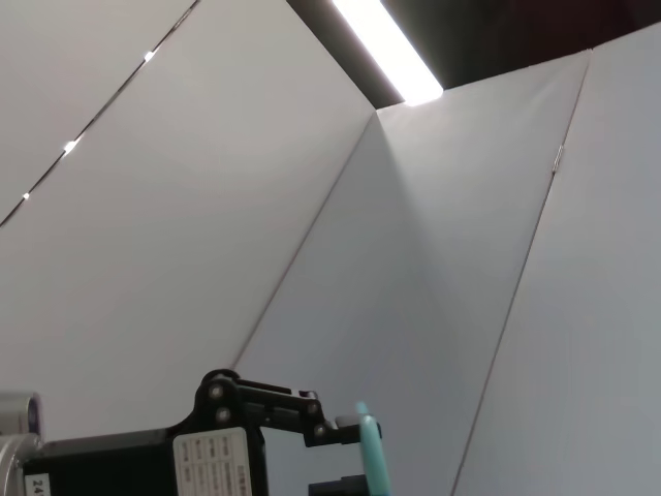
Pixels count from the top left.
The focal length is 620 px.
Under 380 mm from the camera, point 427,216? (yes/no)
No

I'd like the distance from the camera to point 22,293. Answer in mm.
It's roughly 806 mm from the lens.

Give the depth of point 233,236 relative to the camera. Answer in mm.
1023 mm from the camera.

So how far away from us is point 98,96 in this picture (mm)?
896 mm, roughly.

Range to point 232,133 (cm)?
Around 104.0 cm.

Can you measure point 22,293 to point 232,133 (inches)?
Estimated: 16.2 in.

